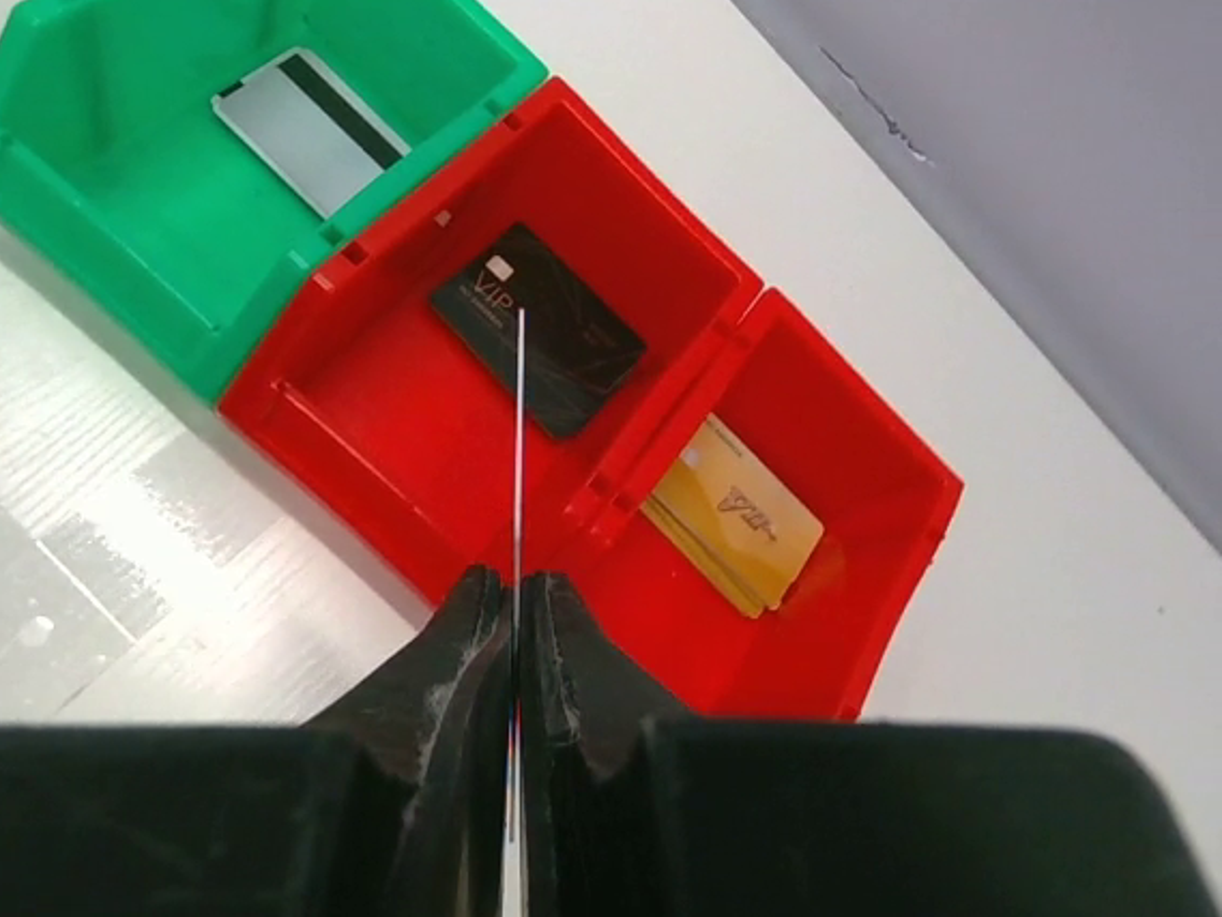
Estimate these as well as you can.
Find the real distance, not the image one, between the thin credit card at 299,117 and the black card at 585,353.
The thin credit card at 299,117 and the black card at 585,353 sit about 16.1 centimeters from each other.
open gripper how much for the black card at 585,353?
The estimated width of the black card at 585,353 is 8.4 centimeters.
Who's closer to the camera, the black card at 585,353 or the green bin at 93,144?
Measured from the camera, the closer of the black card at 585,353 and the green bin at 93,144 is the green bin.
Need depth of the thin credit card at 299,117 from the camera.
Looking through the camera, the thin credit card at 299,117 is about 36.3 centimeters away.
